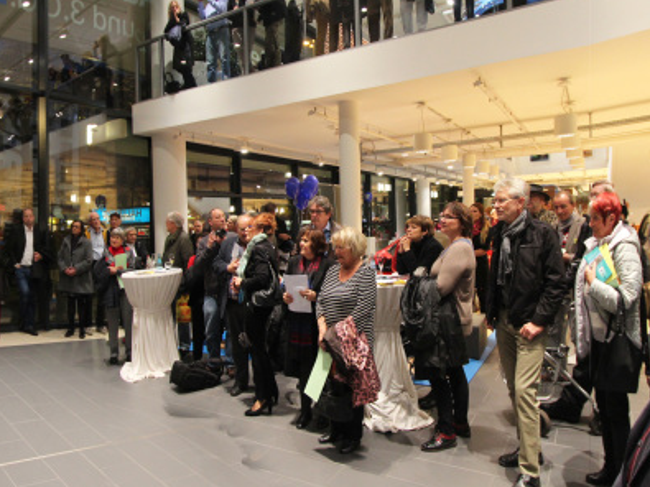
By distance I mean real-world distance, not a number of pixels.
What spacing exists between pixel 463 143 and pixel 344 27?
649 centimetres

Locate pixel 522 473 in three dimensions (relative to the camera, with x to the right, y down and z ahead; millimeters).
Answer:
(1043, 1276, 3176)

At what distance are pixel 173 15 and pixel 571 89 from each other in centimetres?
625

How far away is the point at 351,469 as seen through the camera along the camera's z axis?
3.33 metres

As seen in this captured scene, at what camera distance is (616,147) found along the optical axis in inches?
602

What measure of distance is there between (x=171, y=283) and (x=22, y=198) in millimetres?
3992

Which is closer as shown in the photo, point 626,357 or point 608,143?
point 626,357

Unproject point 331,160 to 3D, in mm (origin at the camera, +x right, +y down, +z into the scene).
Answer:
(25, -2242, 14715)

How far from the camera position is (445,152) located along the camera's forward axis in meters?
13.9

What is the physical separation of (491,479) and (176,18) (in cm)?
827

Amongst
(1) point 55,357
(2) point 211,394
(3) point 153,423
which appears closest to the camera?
(3) point 153,423

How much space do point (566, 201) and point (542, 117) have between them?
704 centimetres

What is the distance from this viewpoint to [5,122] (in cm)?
737

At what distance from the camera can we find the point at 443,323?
376 centimetres

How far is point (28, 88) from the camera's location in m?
7.61

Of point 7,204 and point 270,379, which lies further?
point 7,204

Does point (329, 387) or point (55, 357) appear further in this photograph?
point (55, 357)

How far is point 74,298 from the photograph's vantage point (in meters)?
7.32

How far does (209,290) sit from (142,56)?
6.23 metres

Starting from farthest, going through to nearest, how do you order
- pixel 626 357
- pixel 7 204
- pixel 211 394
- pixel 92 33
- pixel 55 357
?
pixel 92 33
pixel 7 204
pixel 55 357
pixel 211 394
pixel 626 357

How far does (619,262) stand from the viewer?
10.7 ft

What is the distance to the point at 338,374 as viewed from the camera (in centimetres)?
341

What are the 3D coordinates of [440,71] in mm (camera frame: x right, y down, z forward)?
(1240, -1985, 6576)
